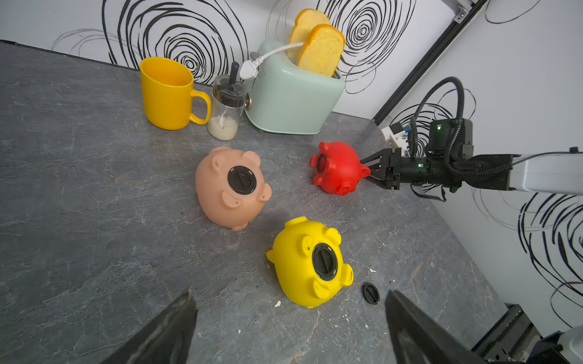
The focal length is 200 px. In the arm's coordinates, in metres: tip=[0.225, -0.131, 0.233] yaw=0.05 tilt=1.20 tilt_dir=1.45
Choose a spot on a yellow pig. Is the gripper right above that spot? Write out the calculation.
Yellow pig: pixel (311, 262)
Where the gripper would land: (213, 340)
Gap right in the picture ≈ 0.093 m
Gap up in the picture ≈ 0.075 m
Picture right, in the arm's axes = (cos(yaw), sin(yaw)) = (cos(0.05), sin(0.05)) = (0.999, 0.050)
Picture up, in the arm's axes = (-sin(yaw), cos(yaw)) = (-0.050, 0.999)
Move = gap right · picture right + gap up · picture up = 0.093 · (0.999, 0.050) + 0.075 · (-0.050, 0.999) = (0.089, 0.080) m
New position = tip + move = (0.225, -0.131) + (0.089, 0.080) = (0.314, -0.051) m
Length of the move = √(0.089² + 0.080²) = 0.120 m
Lined up (within 0.02 m)? 0.120 ≥ 0.02, so no
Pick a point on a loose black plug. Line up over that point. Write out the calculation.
Loose black plug: pixel (371, 293)
Where the gripper would land: (213, 340)
Gap right in the picture ≈ 0.273 m
Gap up in the picture ≈ 0.077 m
Picture right, in the arm's axes = (cos(yaw), sin(yaw)) = (cos(0.05), sin(0.05)) = (0.999, 0.050)
Picture up, in the arm's axes = (-sin(yaw), cos(yaw)) = (-0.050, 0.999)
Move = gap right · picture right + gap up · picture up = 0.273 · (0.999, 0.050) + 0.077 · (-0.050, 0.999) = (0.269, 0.091) m
New position = tip + move = (0.225, -0.131) + (0.269, 0.091) = (0.494, -0.040) m
Length of the move = √(0.269² + 0.091²) = 0.284 m
Lined up before moving (within 0.02 m)? 0.284 ≥ 0.02, so no
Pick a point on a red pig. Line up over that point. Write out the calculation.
Red pig: pixel (337, 167)
Where the gripper would land: (213, 340)
Gap right in the picture ≈ 0.181 m
Gap up in the picture ≈ 0.285 m
Picture right, in the arm's axes = (cos(yaw), sin(yaw)) = (cos(0.05), sin(0.05)) = (0.999, 0.050)
Picture up, in the arm's axes = (-sin(yaw), cos(yaw)) = (-0.050, 0.999)
Move = gap right · picture right + gap up · picture up = 0.181 · (0.999, 0.050) + 0.285 · (-0.050, 0.999) = (0.167, 0.294) m
New position = tip + move = (0.225, -0.131) + (0.167, 0.294) = (0.392, 0.163) m
Length of the move = √(0.167² + 0.294²) = 0.338 m
Lined up before moving (within 0.02 m)? 0.338 ≥ 0.02, so no
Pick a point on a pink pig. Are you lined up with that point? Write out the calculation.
Pink pig: pixel (232, 187)
Where the gripper would land: (213, 340)
Gap right in the picture ≈ -0.025 m (measured in the arm's xy plane; from this camera angle, the point appears right of the landing spot)
Gap up in the picture ≈ 0.156 m
Picture right, in the arm's axes = (cos(yaw), sin(yaw)) = (cos(0.05), sin(0.05)) = (0.999, 0.050)
Picture up, in the arm's axes = (-sin(yaw), cos(yaw)) = (-0.050, 0.999)
Move = gap right · picture right + gap up · picture up = -0.025 · (0.999, 0.050) + 0.156 · (-0.050, 0.999) = (-0.033, 0.155) m
New position = tip + move = (0.225, -0.131) + (-0.033, 0.155) = (0.192, 0.024) m
Length of the move = √((-0.033)² + 0.155²) = 0.158 m
Lined up (within 0.02 m)? 0.158 ≥ 0.02, so no
